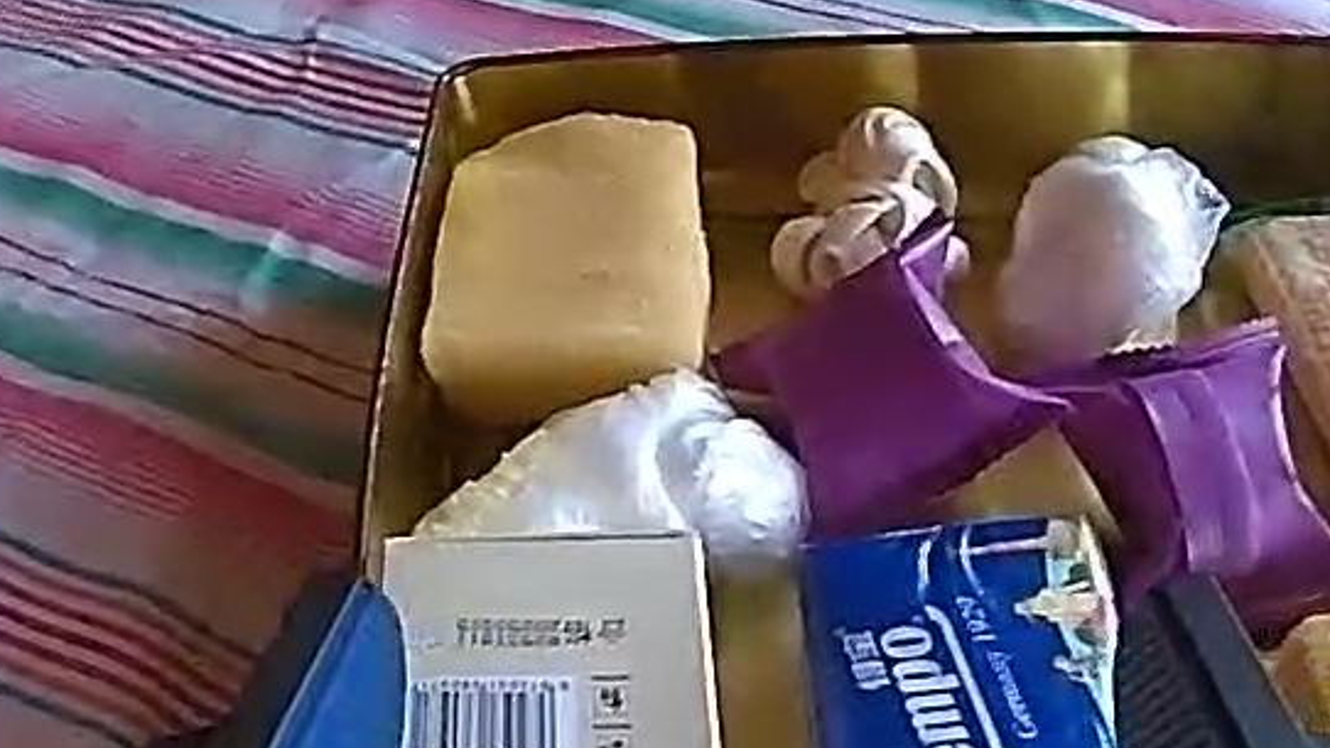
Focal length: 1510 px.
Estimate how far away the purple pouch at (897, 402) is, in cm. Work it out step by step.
Real size ≈ 4.5 cm
Edges: (828, 290), (950, 488)
Size in the image = √((950 - 828)² + (488 - 290)²) = 233 px
Depth = focal length × real size / size in the image = 1510 × 4.5 / 233 = 29.2 cm
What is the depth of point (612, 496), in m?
0.255
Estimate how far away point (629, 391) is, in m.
0.275
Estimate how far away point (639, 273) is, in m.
0.294
